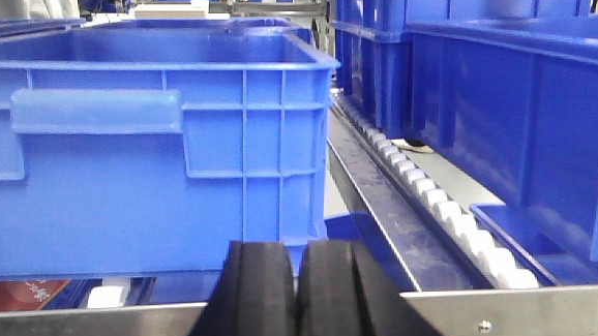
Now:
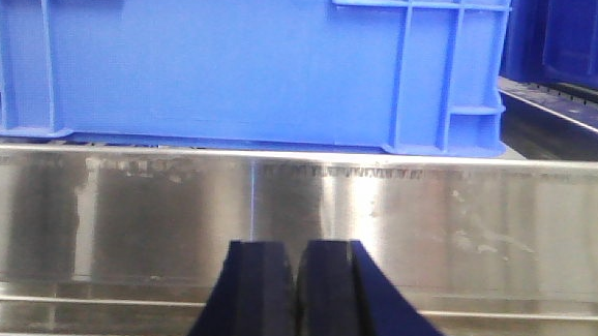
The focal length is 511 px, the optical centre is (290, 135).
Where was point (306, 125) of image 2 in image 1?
[178, 261]
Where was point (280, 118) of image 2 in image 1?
[157, 257]
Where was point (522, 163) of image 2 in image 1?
hidden
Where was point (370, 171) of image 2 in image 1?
hidden
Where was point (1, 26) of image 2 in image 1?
out of view
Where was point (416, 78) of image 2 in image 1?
[257, 222]
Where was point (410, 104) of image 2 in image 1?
hidden
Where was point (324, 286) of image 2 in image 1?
on the gripper
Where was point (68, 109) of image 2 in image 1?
out of view
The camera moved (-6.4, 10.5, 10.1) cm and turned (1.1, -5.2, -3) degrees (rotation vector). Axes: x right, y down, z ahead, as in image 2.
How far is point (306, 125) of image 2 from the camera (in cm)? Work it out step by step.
In image 1: (178, 261)
Lens distortion: small
Corrected for the turn = (178, 261) rotated by (-1.1, 5.2, 3) degrees = (219, 265)
Disparity in y = 265 - 125 = 140 px
Pixels from centre = 265 - 135 = 130 px
Depth = (focal length × move down - pixels from centre × move ahead) / disparity = (511 × 10.5 - 130 × 10.1) / 140 = (5365.5 - 1313) / 140 = 4052.5 / 140 = 28.9 cm
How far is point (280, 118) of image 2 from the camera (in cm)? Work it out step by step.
In image 1: (157, 257)
Lens distortion: small
Corrected for the turn = (157, 257) rotated by (-1.1, 5.2, 3) degrees = (199, 259)
Disparity in y = 259 - 118 = 141 px
Pixels from centre = 259 - 135 = 124 px
Depth = (focal length × move down - pixels from centre × move ahead) / disparity = (511 × 10.5 - 124 × 10.1) / 141 = (5365.5 - 1252.4) / 141 = 4113.1 / 141 = 29.2 cm
